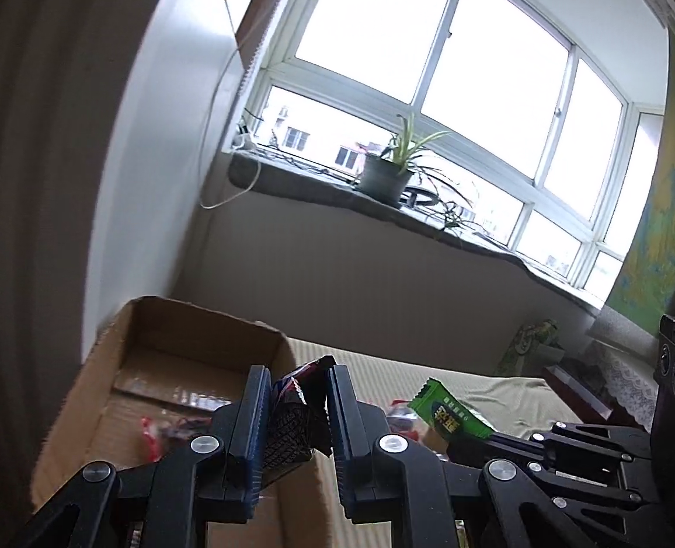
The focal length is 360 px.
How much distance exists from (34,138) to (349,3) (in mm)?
1669

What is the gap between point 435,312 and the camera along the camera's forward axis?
3.369 ft

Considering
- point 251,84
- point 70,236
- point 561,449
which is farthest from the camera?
point 251,84

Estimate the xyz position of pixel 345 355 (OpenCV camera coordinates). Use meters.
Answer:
(0.012, 0.116, 0.505)

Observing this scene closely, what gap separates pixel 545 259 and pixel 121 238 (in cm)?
235.8

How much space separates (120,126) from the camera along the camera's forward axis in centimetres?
16.1

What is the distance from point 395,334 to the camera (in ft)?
3.344

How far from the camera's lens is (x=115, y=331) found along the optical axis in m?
0.264

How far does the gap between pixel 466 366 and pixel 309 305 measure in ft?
1.997

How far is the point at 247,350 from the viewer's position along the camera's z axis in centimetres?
36.3

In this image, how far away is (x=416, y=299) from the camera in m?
0.995

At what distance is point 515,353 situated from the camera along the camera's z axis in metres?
1.147

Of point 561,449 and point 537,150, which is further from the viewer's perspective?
point 537,150

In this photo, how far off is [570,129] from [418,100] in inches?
42.46

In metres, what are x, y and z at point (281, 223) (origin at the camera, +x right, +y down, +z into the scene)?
(-0.132, -0.122, 0.846)

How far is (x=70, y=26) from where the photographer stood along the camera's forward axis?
0.123 meters

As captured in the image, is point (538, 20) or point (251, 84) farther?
point (538, 20)

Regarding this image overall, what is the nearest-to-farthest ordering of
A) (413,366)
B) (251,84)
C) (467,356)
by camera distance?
(413,366)
(251,84)
(467,356)

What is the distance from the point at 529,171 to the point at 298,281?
5.444 feet

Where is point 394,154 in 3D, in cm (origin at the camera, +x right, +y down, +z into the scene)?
(16.2, -32.8, 95.1)

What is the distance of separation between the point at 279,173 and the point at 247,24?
1.203 feet

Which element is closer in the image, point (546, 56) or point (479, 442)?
point (479, 442)

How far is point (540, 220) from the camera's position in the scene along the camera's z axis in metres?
1.928
